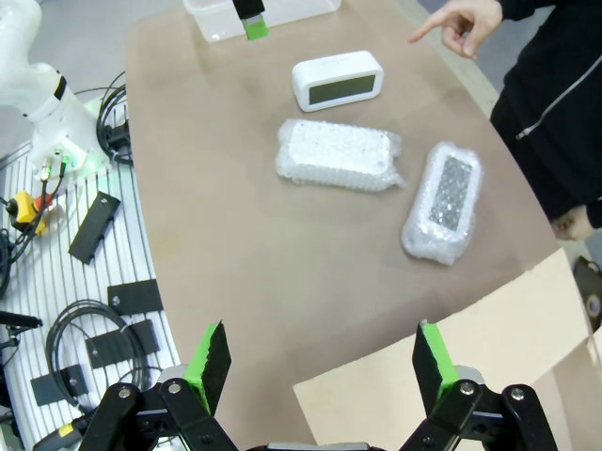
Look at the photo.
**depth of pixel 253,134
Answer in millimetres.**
514 millimetres

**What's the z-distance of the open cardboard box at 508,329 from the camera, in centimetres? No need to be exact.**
30 centimetres

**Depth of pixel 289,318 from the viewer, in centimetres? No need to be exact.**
42 centimetres

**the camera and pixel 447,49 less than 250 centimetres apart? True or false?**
True

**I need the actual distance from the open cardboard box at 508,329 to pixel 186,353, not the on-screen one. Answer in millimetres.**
384 millimetres

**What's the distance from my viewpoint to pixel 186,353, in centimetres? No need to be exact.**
41 centimetres

